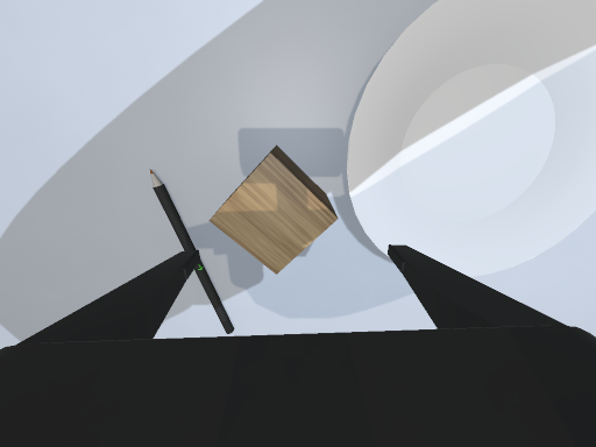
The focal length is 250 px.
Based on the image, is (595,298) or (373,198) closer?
(373,198)

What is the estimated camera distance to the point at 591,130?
15.0 cm

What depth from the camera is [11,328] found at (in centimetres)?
21.1

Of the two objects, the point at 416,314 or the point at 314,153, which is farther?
the point at 416,314

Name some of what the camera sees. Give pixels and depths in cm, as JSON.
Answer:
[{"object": "pen", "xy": [190, 247], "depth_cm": 17.9}, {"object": "cube", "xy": [276, 212], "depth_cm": 12.7}, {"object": "plate", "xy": [480, 133], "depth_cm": 15.6}]

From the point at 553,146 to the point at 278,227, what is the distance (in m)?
0.184

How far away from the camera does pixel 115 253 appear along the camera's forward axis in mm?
186

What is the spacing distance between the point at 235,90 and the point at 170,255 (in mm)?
126

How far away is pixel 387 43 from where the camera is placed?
14.1 centimetres

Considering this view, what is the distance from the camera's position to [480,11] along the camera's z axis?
124 millimetres

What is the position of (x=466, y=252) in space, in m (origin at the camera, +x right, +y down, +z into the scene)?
(0.121, 0.020, 0.178)

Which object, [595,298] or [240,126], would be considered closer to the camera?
[240,126]

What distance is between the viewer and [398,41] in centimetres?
12.5

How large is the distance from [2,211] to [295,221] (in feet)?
0.683

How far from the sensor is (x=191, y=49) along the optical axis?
140 millimetres

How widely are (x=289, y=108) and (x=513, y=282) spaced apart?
0.224m

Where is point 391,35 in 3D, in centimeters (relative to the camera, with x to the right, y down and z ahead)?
(5.3, -10.6, 13.9)

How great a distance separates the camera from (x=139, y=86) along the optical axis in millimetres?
146
